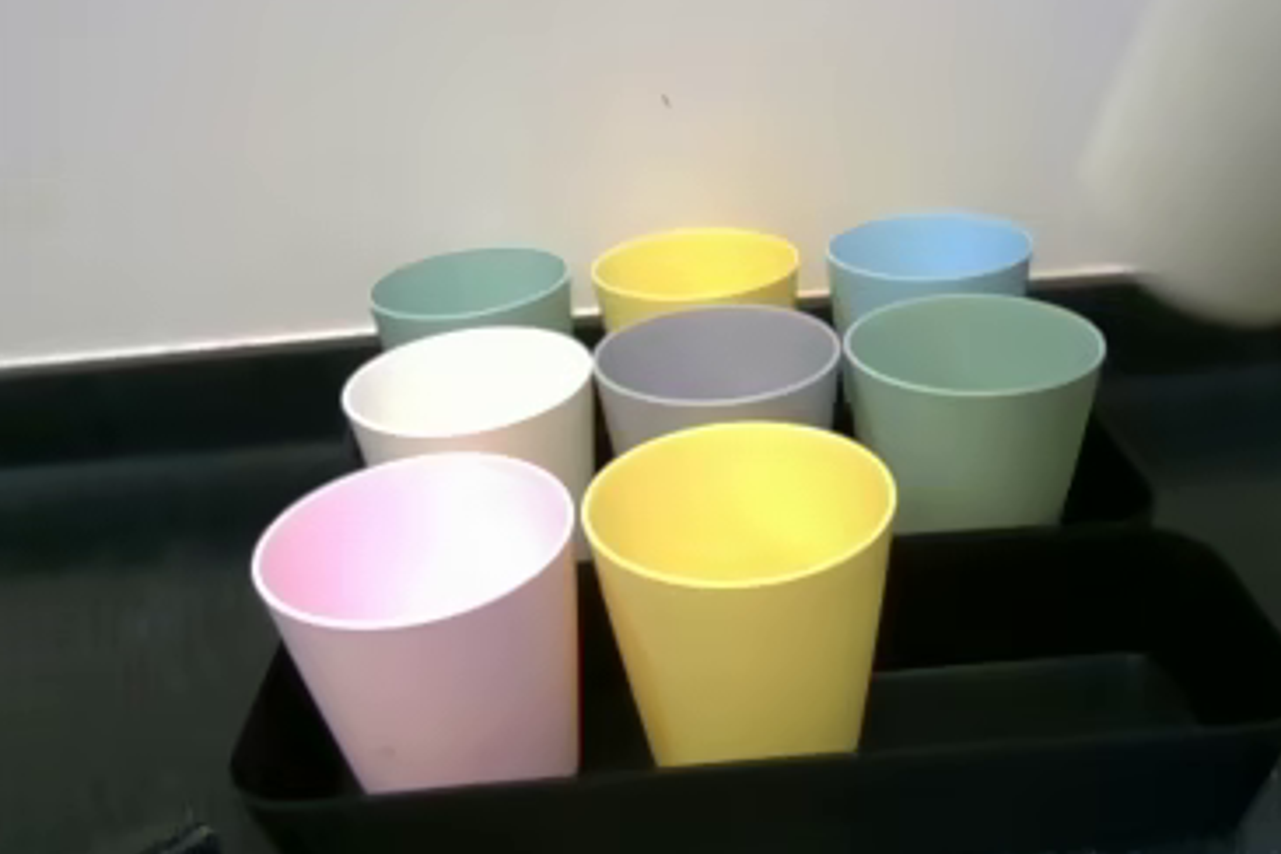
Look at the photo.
<question>Estimate the yellow cup at pixel column 743, row 509's real width, not how big it looks in the image.</question>
<answer>Around 6.2 cm across.</answer>
<question>Say the depth of the pink cup at pixel column 418, row 561.</question>
<answer>30.1 cm from the camera.</answer>
<question>How long is the yellow cup at pixel column 743, row 509 from one end to the other?</question>
<answer>It measures roughly 8.7 cm.</answer>
<question>Calculate the distance from the black tray at pixel column 1093, row 677 to the pink cup at pixel column 418, row 561.</question>
<answer>It comes to 19.7 cm.</answer>
<question>Quick check: width of the pink cup at pixel column 418, row 561?</question>
<answer>Somewhere near 6.5 cm.</answer>
